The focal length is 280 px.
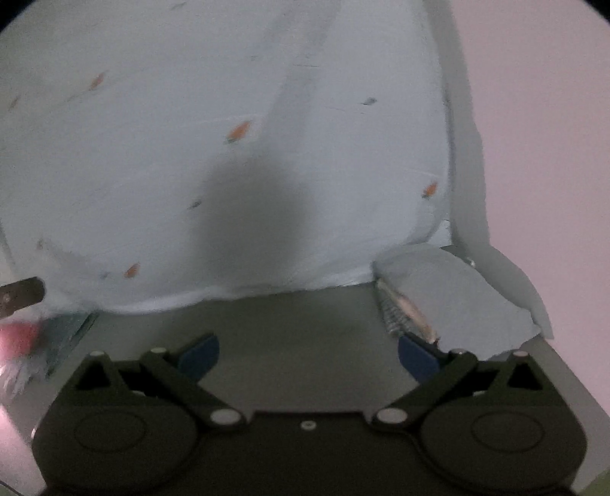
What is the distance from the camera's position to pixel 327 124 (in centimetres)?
56.2

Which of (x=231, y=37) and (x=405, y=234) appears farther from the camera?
(x=405, y=234)

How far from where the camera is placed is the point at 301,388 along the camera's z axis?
481 millimetres

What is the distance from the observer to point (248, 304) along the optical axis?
2.405 ft

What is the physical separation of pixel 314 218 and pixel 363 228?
0.401ft

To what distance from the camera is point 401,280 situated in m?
0.581

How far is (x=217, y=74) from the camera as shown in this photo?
0.506m

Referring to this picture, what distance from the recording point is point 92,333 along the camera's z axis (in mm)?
699

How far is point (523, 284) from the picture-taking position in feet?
1.543

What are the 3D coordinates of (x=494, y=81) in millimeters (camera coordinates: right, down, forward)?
(346, -345, 367)

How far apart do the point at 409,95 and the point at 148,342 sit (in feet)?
2.883

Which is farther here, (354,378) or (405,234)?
(405,234)

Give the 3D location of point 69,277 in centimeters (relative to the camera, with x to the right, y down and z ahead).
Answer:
(-75.0, 4.2, 64.2)

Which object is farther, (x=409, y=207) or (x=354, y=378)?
(x=409, y=207)

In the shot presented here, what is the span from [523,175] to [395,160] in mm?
299

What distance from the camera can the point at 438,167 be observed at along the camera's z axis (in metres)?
0.629

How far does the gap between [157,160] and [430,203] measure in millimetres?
679

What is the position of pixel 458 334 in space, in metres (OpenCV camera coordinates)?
(0.254, 0.122, 0.431)

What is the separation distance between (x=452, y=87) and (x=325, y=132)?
1.055ft

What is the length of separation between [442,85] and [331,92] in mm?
272

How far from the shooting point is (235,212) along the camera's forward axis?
0.633 meters
